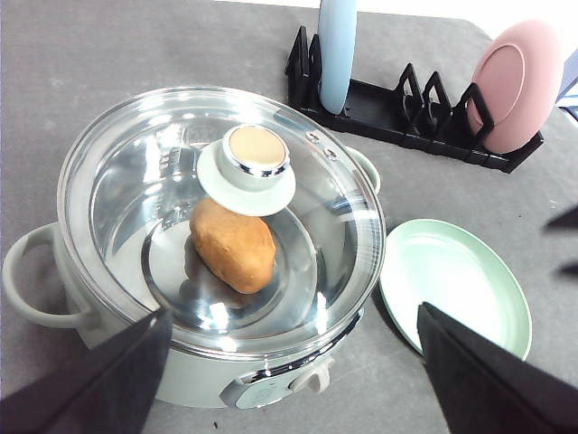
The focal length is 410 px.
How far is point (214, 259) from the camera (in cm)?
34.6
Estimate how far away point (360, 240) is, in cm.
35.1
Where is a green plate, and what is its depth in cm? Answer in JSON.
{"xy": [438, 264], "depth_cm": 53.9}
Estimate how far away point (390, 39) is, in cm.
86.1
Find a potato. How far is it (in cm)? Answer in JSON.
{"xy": [233, 243], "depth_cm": 33.4}
